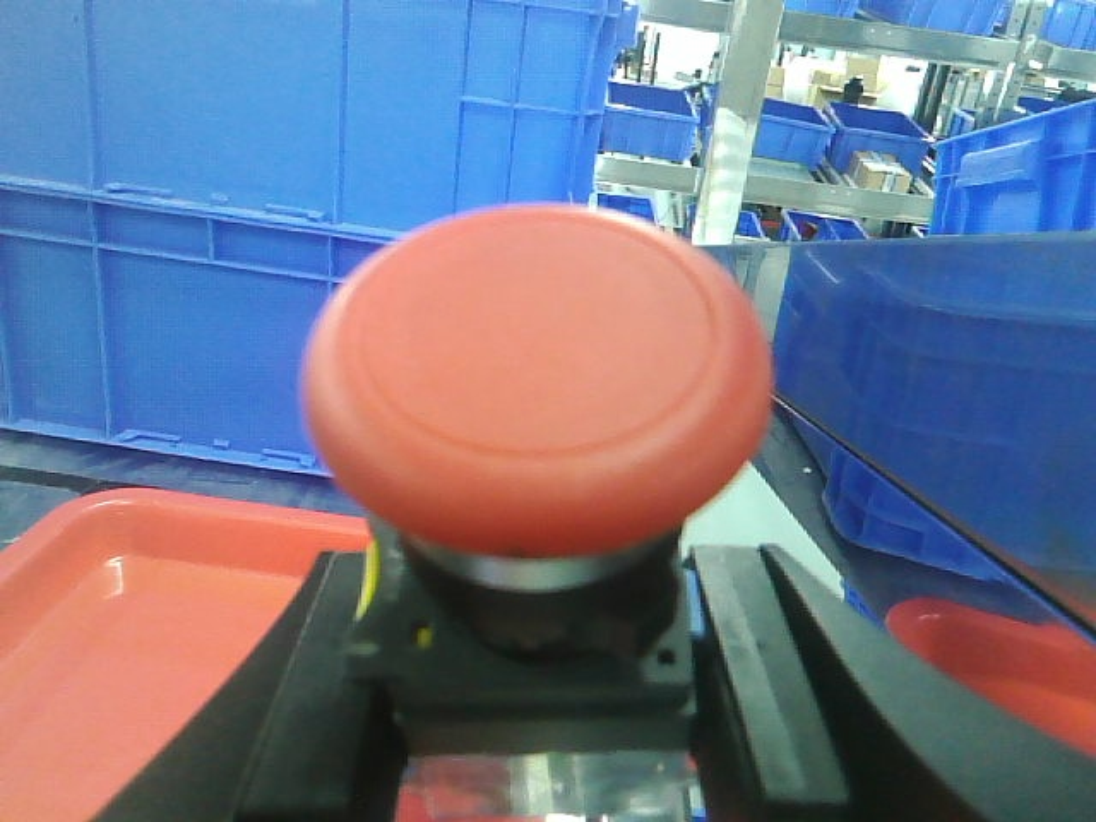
camera-to-red tray at column 139, row 595 distance (inches): 16.5
the red-capped push button width (inches): 1.7
the red-capped push button z distance from camera (inches): 3.0
